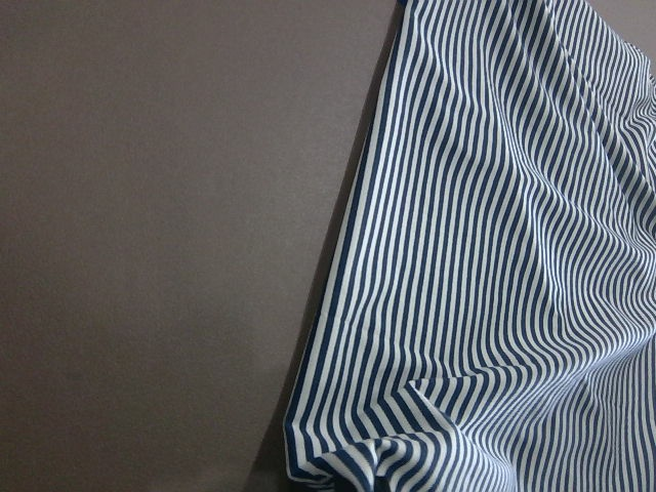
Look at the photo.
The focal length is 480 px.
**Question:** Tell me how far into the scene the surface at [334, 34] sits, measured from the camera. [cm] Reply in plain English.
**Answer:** From the viewpoint of this photo, the surface at [334, 34] is 23.5 centimetres away.

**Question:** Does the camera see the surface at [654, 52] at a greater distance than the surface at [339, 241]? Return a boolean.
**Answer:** True

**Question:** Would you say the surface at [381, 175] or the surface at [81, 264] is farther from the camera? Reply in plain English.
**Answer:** When the surface at [381, 175] and the surface at [81, 264] are compared by camera distance, the farther is the surface at [381, 175].

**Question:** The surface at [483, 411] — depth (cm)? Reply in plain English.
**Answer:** In camera coordinates, the surface at [483, 411] has a depth of 22.1 centimetres.

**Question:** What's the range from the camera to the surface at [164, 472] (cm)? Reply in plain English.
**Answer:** The surface at [164, 472] sits 15.6 centimetres from the camera.

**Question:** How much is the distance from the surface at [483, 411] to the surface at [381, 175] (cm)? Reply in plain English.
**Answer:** The 3D distance between the surface at [483, 411] and the surface at [381, 175] comes to 12.0 centimetres.

